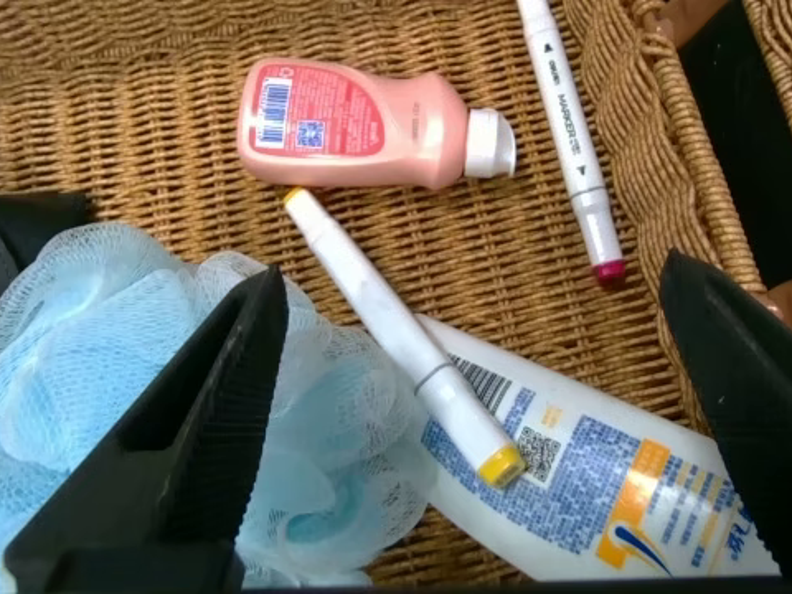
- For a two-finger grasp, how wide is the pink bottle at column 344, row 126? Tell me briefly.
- To grasp the pink bottle at column 344, row 126, the gripper must open about 4.4 centimeters.
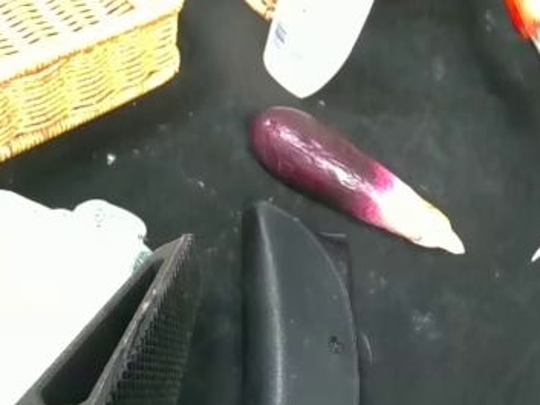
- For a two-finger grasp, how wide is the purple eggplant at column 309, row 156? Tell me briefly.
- To grasp the purple eggplant at column 309, row 156, the gripper must open about 3.9 centimeters.
